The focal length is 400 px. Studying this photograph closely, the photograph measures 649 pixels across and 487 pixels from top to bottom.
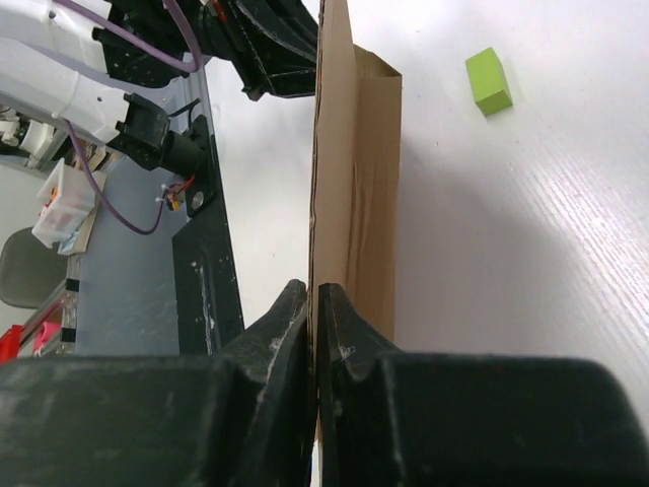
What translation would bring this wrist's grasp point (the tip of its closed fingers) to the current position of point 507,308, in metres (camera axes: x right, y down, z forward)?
(0.144, 0.033, 0.152)

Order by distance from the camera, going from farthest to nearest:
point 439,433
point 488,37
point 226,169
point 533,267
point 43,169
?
point 43,169, point 226,169, point 488,37, point 533,267, point 439,433

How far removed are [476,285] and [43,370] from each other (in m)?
0.325

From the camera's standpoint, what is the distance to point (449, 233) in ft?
1.145

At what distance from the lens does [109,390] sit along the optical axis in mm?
31

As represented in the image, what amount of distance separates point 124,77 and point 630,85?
18.15 inches

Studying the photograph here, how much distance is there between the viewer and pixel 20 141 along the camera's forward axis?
1417 mm

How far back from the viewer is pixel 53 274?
151.2 cm

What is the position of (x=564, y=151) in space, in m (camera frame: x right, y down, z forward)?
(0.188, -0.069, 0.306)

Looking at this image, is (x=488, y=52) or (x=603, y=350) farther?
(x=488, y=52)

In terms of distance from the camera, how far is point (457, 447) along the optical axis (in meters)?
0.029

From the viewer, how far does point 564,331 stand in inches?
10.75

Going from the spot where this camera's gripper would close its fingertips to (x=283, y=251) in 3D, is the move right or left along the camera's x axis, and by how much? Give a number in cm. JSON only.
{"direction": "left", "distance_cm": 4.4}

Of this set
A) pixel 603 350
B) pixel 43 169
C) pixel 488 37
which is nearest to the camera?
pixel 603 350

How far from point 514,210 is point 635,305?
0.104 metres

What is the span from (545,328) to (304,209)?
28.6 centimetres

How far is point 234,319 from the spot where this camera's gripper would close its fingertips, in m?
0.381

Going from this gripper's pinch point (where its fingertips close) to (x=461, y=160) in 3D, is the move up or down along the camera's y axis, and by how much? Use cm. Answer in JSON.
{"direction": "up", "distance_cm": 9.1}

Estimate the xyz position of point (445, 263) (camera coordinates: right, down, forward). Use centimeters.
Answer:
(10.7, 2.0, 34.3)

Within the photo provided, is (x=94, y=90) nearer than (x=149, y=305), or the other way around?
(x=94, y=90)

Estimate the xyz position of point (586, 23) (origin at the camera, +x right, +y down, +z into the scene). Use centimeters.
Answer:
(21.7, -17.7, 32.3)

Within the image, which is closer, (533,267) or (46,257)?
(533,267)

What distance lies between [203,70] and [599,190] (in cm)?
72.7

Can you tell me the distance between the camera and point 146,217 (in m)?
0.760

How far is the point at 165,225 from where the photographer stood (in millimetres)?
697

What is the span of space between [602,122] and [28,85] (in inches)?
23.64

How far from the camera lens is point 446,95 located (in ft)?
1.285
